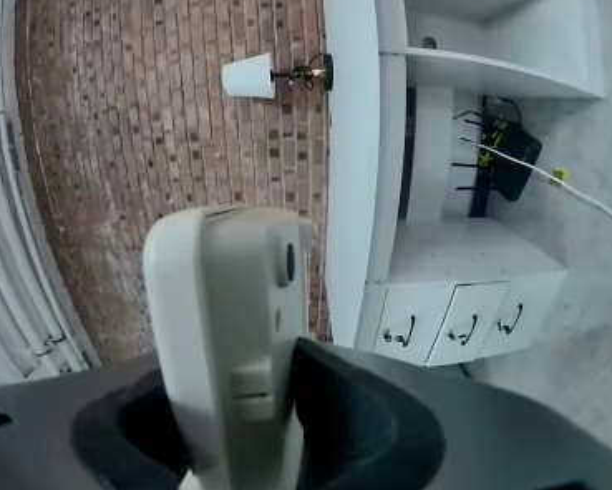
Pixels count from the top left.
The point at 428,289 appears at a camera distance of 62 centimetres.
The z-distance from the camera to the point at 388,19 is 35 centimetres.
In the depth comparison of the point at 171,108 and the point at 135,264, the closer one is the point at 171,108.
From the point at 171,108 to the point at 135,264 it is 86 centimetres.
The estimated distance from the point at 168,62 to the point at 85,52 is 49 centimetres.
